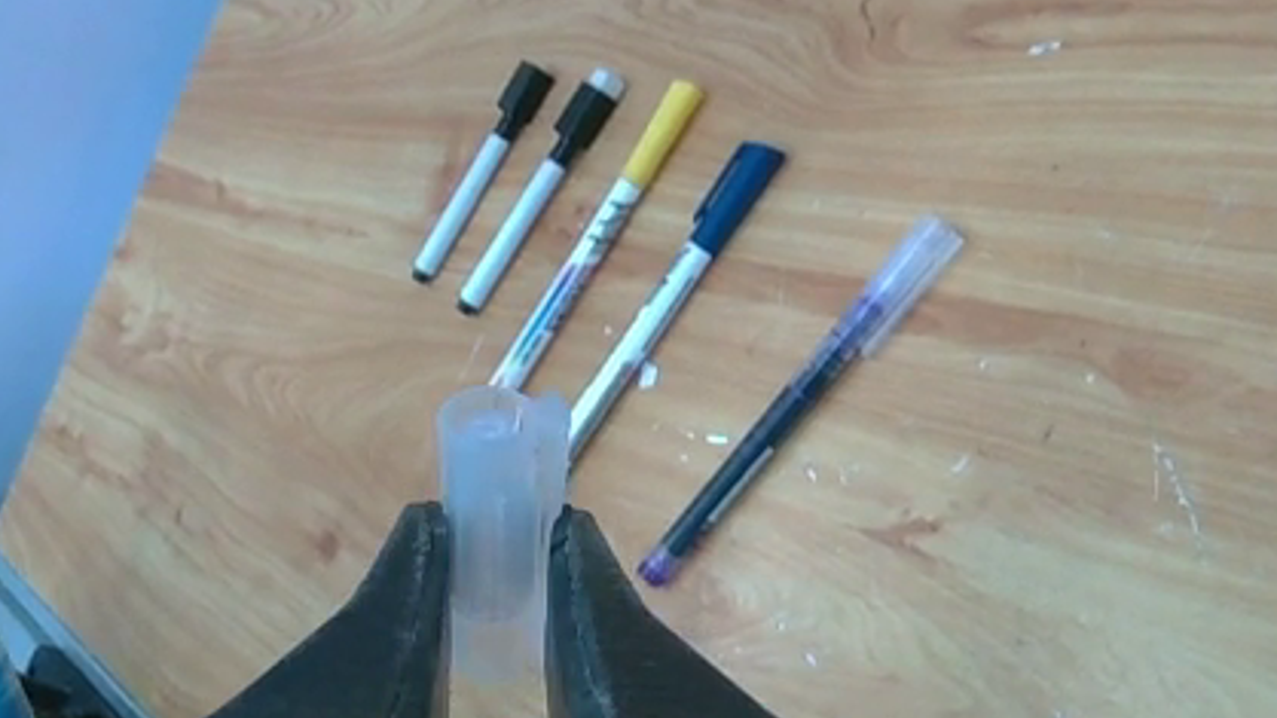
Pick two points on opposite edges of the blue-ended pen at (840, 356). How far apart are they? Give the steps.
Physical size ≈ 14.0 cm
Edge pixels: (655, 583), (949, 223)
Size in the image = √((949 - 655)² + (583 - 223)²) = 465 px
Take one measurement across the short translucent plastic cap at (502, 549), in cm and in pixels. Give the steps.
Physical size ≈ 3.7 cm
Edge pixels: (502, 389), (502, 679)
Size in the image = 679 - 389 = 290 px
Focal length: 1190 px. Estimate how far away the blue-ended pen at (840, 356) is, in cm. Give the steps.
Depth = focal length × physical size / size in the image = 1190 × 14.0 / 465 = 35.8 cm
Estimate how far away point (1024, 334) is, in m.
0.32
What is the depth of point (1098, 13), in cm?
33.9
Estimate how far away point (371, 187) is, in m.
0.58
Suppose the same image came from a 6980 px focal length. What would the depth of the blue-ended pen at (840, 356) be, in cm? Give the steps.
Depth = focal length × physical size / size in the image = 6980 × 14.0 / 465 = 210.2 cm
